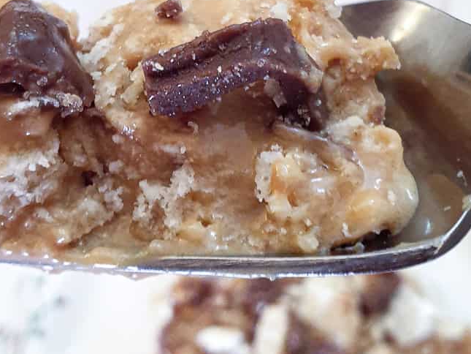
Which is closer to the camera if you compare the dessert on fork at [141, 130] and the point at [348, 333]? The dessert on fork at [141, 130] is closer.
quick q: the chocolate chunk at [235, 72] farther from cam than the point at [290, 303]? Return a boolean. False
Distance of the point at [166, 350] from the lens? About 19.4cm.
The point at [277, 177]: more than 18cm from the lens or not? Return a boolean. False
